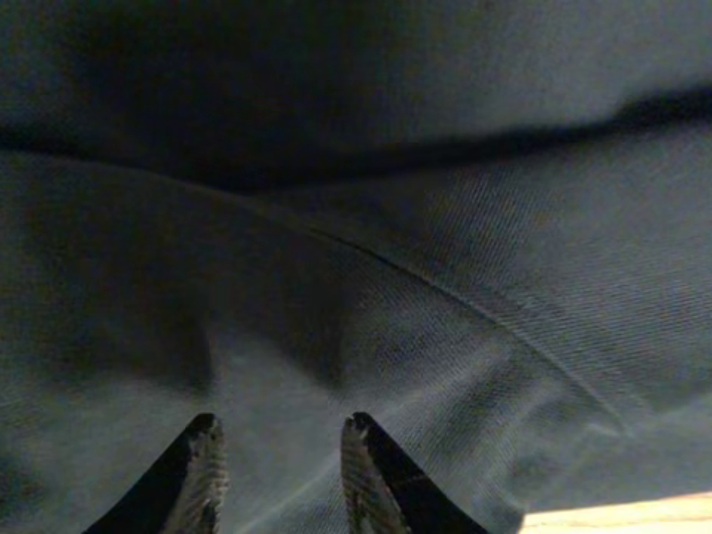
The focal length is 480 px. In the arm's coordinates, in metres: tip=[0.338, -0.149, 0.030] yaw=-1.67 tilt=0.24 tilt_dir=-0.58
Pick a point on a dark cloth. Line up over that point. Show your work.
Dark cloth: at (282, 215)
Spot straight below the gripper: (267, 369)
Offset right in the image ≈ 0.004 m
Offset up in the image ≈ 0.040 m
Image right, in the arm's axes = (cos(yaw), sin(yaw)) = (cos(-1.67), sin(-1.67)) = (-0.099, -0.995)
Image up, in the arm's axes = (-sin(yaw), cos(yaw)) = (0.995, -0.099)
Move = offset right × image right + offset up × image up = 0.004 × (-0.099, -0.995) + 0.040 × (0.995, -0.099) = (0.039, -0.008) m
Target = tip + move = (0.338, -0.149) + (0.039, -0.008) = (0.377, -0.157) m
Distance to move = √(0.039² + (-0.008)²) = 0.040 m
Lined up to begin with (within 0.02 m)? 0.040 ≥ 0.02, so no
